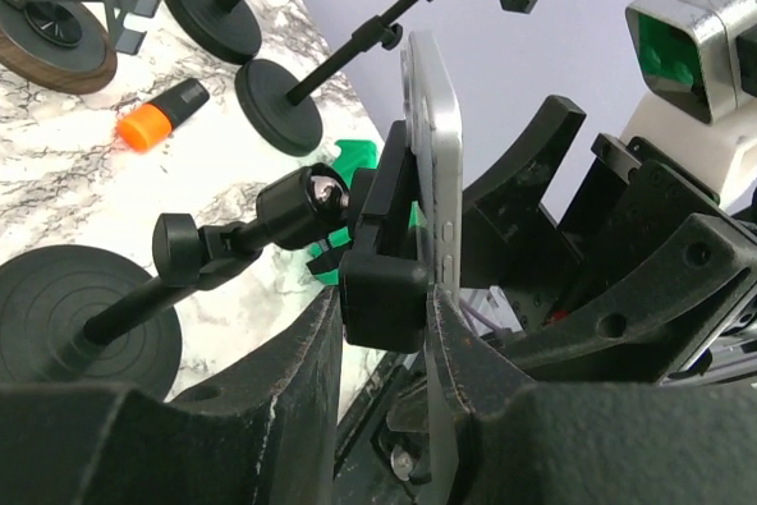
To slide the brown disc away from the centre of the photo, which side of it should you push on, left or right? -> right
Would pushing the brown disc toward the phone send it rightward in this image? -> yes
